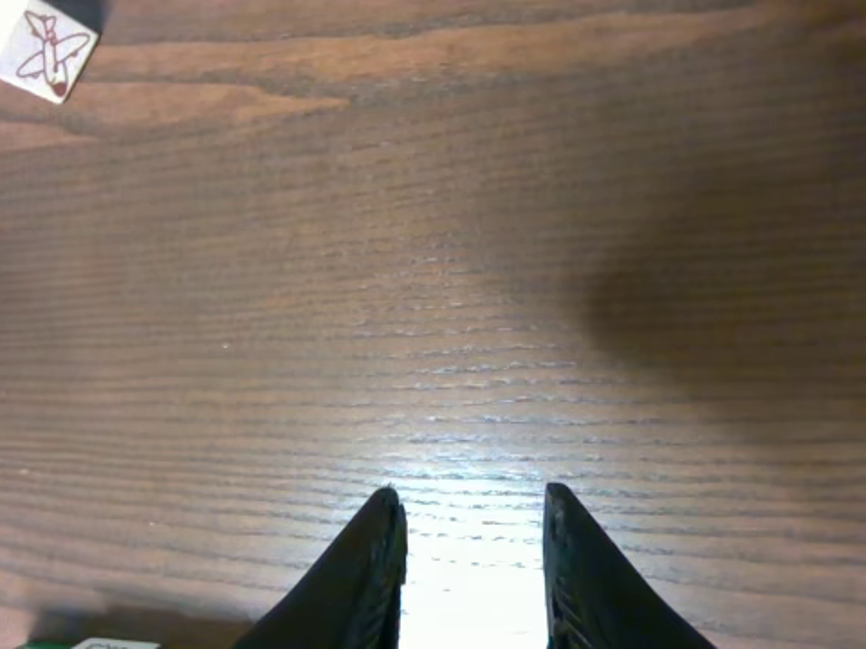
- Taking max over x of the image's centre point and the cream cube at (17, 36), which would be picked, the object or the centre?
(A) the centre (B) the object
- A
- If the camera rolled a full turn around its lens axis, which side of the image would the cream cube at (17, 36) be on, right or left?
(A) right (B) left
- B
